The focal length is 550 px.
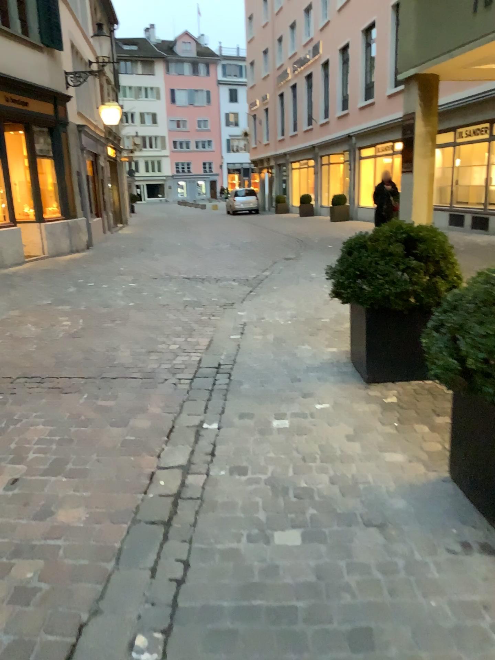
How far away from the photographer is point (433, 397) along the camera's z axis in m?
3.24

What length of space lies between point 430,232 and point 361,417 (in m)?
1.33

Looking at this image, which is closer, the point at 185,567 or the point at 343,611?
the point at 343,611

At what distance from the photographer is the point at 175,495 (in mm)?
2361

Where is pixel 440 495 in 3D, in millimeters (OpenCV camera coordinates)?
(806, 714, 2258)

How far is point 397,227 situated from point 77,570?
2775 mm

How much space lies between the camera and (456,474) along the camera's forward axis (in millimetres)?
2186

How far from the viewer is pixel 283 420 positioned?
307cm

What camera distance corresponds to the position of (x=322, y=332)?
478cm

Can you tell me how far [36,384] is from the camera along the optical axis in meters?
3.70

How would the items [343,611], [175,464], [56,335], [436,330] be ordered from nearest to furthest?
1. [343,611]
2. [436,330]
3. [175,464]
4. [56,335]

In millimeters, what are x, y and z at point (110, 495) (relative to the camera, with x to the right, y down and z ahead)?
(-586, 744, 2355)

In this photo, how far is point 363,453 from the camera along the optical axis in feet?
8.65

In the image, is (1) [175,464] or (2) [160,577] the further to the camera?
(1) [175,464]

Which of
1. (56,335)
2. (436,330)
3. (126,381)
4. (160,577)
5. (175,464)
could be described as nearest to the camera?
(160,577)

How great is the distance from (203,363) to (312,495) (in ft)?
6.31

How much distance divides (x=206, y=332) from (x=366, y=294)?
1.94 metres

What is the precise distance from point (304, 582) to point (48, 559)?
90 centimetres

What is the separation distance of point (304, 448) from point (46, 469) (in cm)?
124

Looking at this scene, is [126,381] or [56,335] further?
[56,335]

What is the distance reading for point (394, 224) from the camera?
3.63m

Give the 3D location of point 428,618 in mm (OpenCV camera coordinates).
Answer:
(540, 881, 1622)

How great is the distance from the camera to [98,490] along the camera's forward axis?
7.86ft
